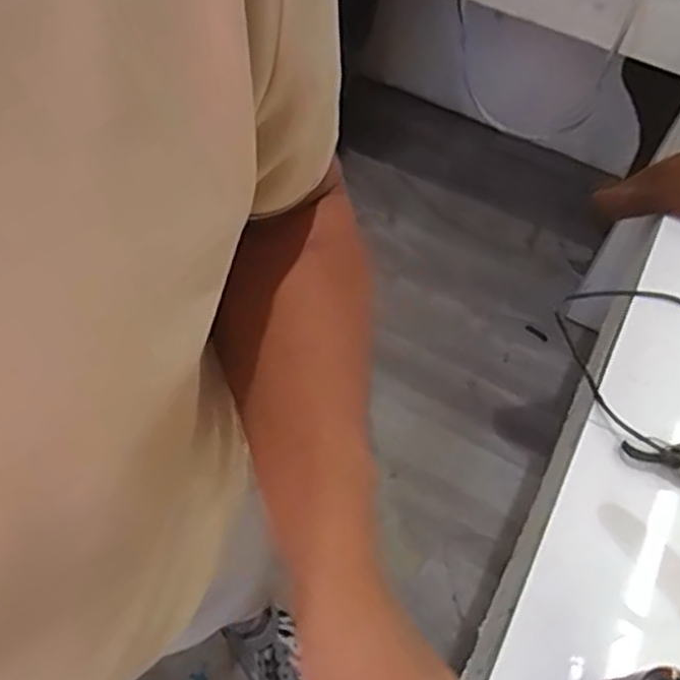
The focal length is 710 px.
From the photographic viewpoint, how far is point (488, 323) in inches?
63.70

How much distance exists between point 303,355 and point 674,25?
3.022 ft

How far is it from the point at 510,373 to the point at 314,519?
128.2 cm

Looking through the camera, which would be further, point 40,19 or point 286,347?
point 286,347

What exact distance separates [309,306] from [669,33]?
2.961 feet

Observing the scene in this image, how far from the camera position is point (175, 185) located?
0.208 metres

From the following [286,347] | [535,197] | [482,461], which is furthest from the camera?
[535,197]

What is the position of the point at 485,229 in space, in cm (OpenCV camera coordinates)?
(36.3, -27.6, 175.7)

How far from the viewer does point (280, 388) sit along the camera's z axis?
1.152ft

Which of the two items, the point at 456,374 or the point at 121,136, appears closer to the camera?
the point at 121,136

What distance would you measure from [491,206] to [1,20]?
1.707 meters

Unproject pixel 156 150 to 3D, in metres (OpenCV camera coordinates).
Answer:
(-0.051, -0.053, 0.197)

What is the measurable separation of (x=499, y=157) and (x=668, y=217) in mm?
1160

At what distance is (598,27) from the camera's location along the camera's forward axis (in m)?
1.047

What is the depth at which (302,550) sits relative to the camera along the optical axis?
0.306 metres

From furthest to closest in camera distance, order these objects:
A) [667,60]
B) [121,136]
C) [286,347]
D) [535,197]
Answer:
[535,197]
[667,60]
[286,347]
[121,136]

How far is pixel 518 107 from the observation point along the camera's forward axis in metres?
1.185

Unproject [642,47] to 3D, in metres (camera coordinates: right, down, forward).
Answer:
(0.444, -0.429, 1.027)

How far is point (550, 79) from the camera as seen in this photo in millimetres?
1134

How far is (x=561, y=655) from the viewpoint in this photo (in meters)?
0.646

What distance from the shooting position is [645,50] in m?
1.029

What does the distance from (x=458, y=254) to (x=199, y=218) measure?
1.569 meters

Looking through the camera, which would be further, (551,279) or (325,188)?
(551,279)
